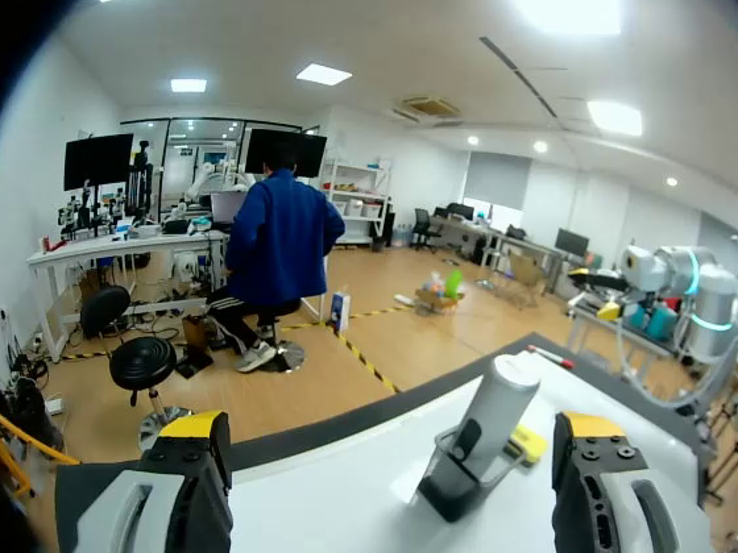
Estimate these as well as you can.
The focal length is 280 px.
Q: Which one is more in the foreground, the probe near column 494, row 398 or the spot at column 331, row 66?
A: probe near column 494, row 398
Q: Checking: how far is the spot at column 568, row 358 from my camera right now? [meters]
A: 0.60
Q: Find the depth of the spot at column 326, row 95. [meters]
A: 3.83
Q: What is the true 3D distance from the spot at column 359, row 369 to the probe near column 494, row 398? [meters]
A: 1.62
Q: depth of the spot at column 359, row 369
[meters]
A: 1.72
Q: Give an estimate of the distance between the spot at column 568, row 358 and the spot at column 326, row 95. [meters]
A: 4.71
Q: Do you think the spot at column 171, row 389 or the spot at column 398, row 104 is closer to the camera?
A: spot at column 171, row 389
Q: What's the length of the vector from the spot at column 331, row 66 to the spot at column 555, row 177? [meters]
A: 4.24
